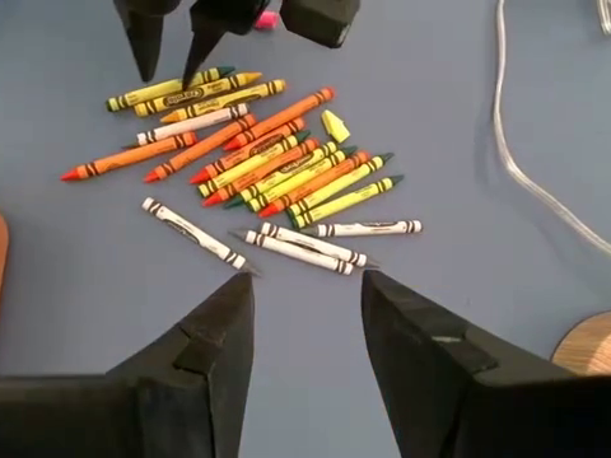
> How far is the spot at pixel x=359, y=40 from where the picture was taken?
32.3 centimetres
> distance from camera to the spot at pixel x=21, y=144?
25.6 centimetres
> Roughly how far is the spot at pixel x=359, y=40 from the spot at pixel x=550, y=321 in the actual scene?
26.1 centimetres
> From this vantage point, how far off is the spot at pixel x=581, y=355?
31.1 centimetres
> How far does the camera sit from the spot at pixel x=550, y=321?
33.4 centimetres
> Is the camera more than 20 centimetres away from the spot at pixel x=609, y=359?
yes
